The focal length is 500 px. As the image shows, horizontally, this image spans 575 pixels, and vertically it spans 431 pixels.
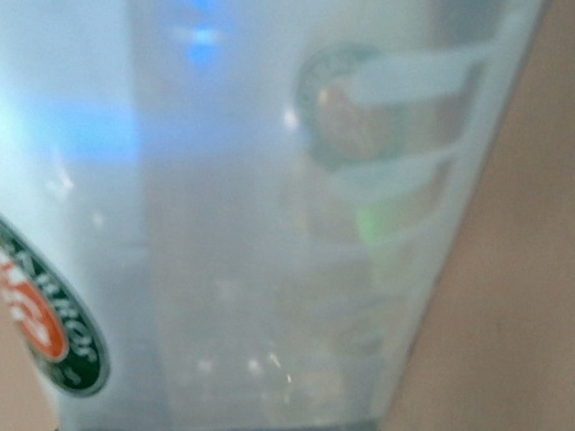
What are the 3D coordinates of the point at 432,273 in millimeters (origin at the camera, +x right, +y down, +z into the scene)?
(24, 10, 84)

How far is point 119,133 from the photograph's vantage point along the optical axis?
0.199 feet

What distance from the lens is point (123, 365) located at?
0.07 meters

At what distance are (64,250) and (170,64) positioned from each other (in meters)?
0.03

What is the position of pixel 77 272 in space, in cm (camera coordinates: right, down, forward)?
(-2.9, 0.8, 6.6)

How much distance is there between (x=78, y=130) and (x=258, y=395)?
0.04m

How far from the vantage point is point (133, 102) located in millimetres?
59

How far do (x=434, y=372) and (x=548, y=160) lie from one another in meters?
0.09

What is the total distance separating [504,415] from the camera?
0.19 metres

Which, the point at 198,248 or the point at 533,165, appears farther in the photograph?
the point at 533,165

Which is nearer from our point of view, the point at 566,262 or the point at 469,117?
the point at 469,117

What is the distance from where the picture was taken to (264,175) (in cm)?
6.2

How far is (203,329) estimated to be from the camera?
6.6 cm

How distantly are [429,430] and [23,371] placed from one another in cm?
17.7

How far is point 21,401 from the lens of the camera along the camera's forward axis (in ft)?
0.70

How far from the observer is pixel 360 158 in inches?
2.54

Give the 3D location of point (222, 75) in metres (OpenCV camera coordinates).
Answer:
(-0.008, -0.016, 0.058)

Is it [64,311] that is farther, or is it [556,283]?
[556,283]

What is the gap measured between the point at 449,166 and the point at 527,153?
119mm

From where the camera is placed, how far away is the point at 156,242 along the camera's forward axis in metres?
0.06
